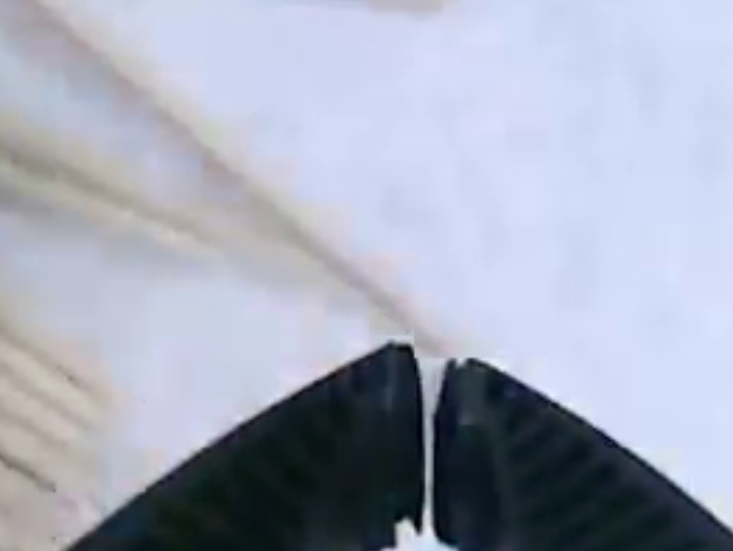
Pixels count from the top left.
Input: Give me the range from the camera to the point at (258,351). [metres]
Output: It's roughly 0.244m from the lens.
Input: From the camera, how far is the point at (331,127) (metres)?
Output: It's roughly 0.255m from the lens.
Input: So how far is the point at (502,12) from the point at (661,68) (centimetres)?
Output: I'd say 3.8cm.
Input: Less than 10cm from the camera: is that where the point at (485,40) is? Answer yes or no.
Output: no
